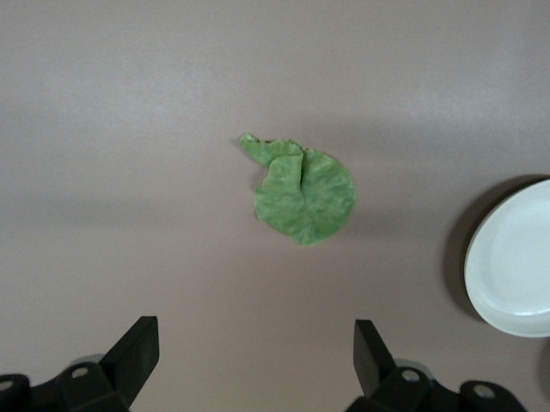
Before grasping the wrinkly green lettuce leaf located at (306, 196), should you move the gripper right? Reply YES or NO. YES
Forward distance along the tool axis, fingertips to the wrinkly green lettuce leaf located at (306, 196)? Projected onto the approach axis, the distance from the fingertips to the wrinkly green lettuce leaf located at (306, 196) comes to 215 mm.
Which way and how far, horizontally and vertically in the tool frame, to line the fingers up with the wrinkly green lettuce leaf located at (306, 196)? To center the wrinkly green lettuce leaf located at (306, 196) on the tool axis, the gripper moves 42 mm right and 58 mm up.
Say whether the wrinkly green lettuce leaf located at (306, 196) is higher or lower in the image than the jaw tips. The wrinkly green lettuce leaf located at (306, 196) is higher in the image.
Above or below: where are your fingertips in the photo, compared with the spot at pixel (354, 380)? The fingertips appear above the spot at pixel (354, 380) in the photo.
